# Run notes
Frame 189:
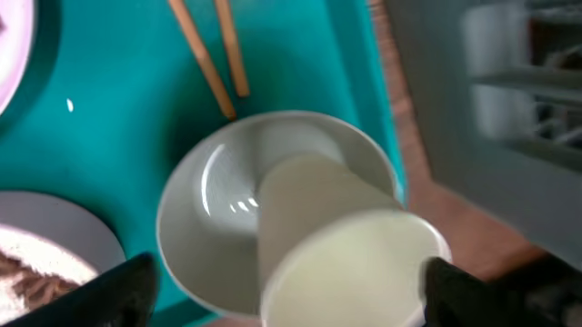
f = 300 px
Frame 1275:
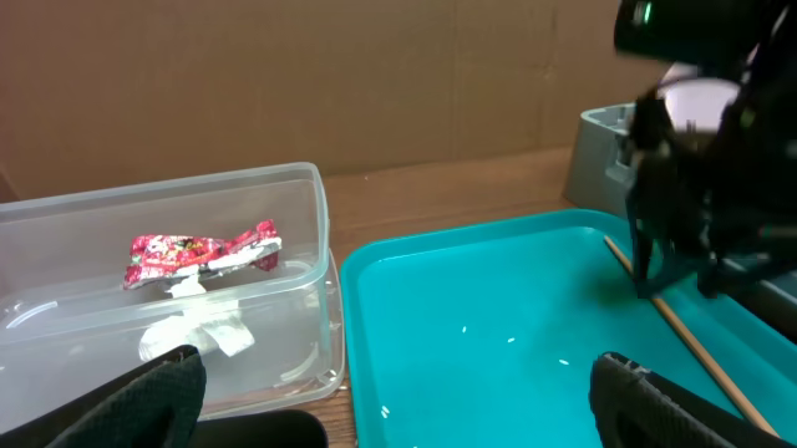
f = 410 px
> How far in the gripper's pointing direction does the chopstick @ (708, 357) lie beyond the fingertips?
142 millimetres from the fingertips.
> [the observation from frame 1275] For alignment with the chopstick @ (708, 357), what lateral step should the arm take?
That's 217 millimetres right.
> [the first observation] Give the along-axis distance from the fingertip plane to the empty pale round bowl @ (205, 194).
Approximately 78 millimetres.
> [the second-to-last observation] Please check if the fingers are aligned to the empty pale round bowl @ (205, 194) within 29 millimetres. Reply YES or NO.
NO
